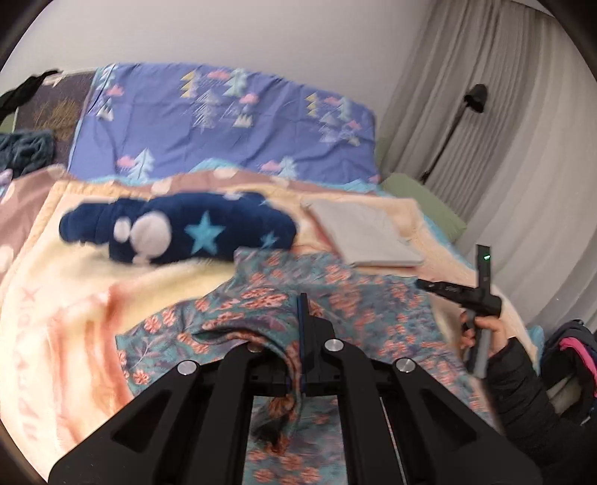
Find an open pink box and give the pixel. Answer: Open pink box not visible
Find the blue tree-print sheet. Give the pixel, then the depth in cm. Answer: <223, 123>, 79.0 cm
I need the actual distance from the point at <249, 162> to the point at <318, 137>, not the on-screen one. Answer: 34.8 cm
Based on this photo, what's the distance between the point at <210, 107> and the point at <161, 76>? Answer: 26.5 cm
